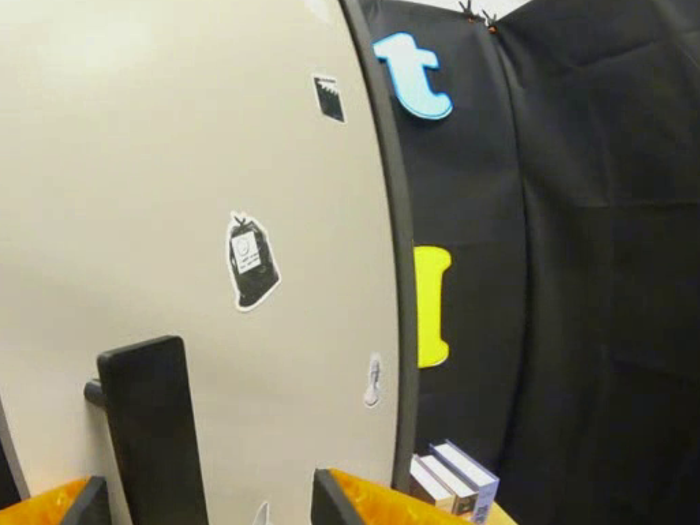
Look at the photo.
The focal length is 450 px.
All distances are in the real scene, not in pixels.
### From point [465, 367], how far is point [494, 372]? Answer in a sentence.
The real-world distance between point [465, 367] and point [494, 372] is approximately 93 mm.

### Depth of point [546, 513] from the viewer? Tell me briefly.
The image puts point [546, 513] at a depth of 964 mm.

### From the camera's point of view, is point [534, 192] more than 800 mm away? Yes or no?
yes

